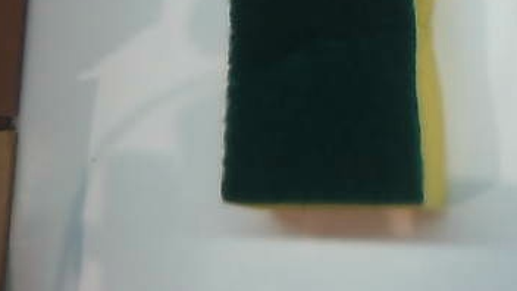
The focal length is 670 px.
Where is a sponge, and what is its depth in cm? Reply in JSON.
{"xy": [332, 83], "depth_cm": 21.3}
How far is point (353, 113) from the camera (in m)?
0.208
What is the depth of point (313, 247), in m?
0.240
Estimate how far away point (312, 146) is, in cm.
21.3
